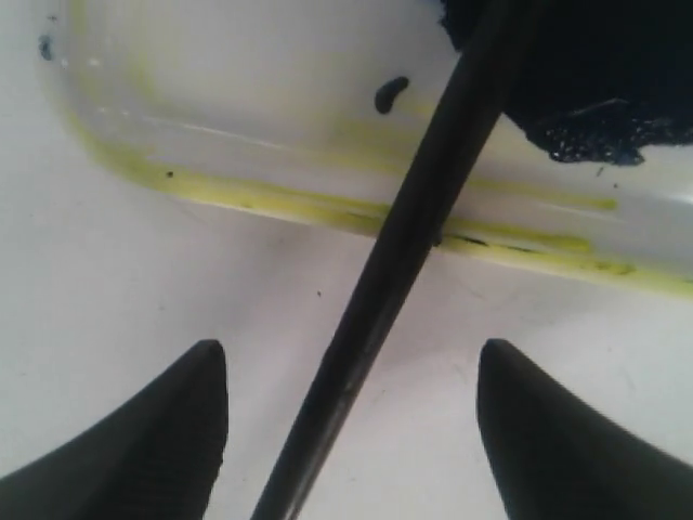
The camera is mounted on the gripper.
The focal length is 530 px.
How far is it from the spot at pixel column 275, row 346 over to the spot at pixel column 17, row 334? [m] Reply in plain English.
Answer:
0.083 meters
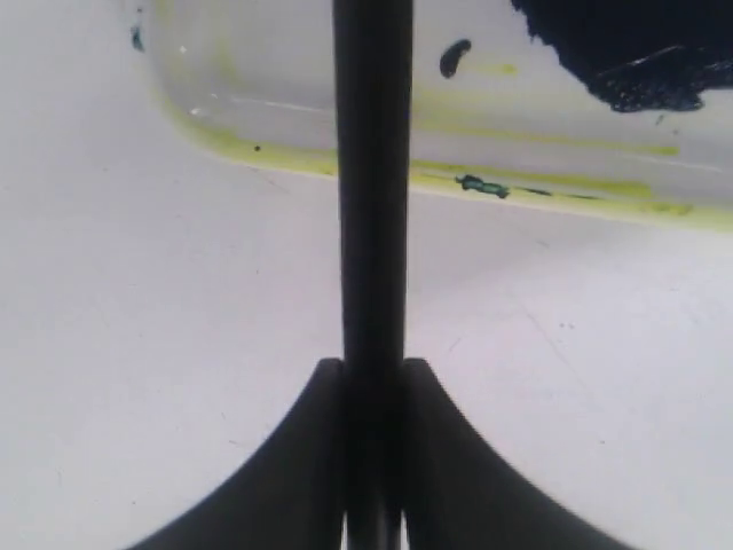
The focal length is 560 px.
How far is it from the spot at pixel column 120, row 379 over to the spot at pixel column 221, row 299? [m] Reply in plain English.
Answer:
0.057 meters
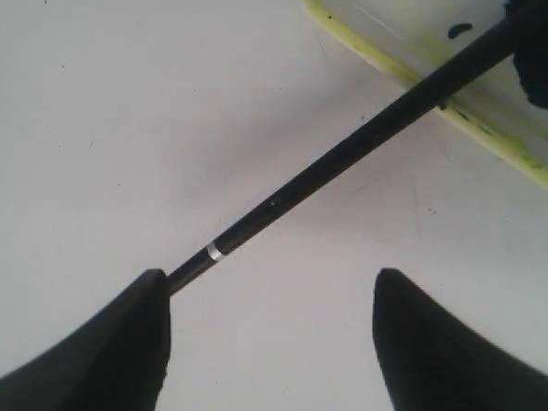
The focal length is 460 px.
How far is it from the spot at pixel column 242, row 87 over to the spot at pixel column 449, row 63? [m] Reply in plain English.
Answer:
0.105 meters
